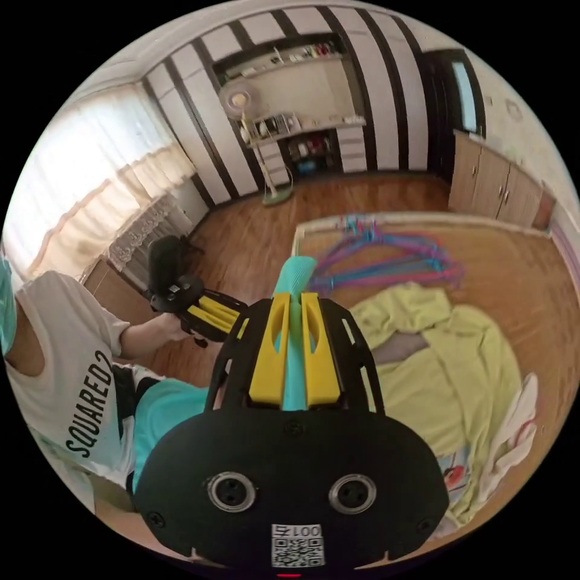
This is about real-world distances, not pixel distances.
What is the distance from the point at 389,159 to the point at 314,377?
10.171ft

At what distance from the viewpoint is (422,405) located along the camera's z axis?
9.44 inches

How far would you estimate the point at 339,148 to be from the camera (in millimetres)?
1875

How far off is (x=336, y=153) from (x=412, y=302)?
2.709m

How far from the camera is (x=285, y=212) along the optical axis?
201.6 centimetres

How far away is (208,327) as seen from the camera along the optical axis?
17.7cm

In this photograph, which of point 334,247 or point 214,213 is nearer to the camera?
point 334,247

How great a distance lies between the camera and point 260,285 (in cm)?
144.3

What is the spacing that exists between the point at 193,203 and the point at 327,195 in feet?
7.621

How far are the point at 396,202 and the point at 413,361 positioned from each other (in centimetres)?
203.2

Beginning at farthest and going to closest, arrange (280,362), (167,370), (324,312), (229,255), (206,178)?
(206,178) > (229,255) > (167,370) > (324,312) > (280,362)

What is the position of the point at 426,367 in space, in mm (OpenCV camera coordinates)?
(295, 159, 279)

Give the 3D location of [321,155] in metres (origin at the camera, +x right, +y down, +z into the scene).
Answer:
(0.480, -2.198, 2.117)

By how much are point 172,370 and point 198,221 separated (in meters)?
2.620

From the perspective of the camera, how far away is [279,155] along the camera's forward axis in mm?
2028

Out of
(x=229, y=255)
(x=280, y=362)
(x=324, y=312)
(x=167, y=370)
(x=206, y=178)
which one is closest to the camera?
(x=280, y=362)

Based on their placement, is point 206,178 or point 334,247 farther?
point 206,178

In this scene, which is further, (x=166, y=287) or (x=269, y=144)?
(x=269, y=144)

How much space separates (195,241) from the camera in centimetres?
240.5

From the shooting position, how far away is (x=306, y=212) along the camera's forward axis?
190.0 cm

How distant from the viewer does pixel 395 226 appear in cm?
55.6

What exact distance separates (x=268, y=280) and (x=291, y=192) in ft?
5.614

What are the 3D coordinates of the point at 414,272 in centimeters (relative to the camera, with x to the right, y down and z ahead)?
(36.7, -6.6, 42.2)
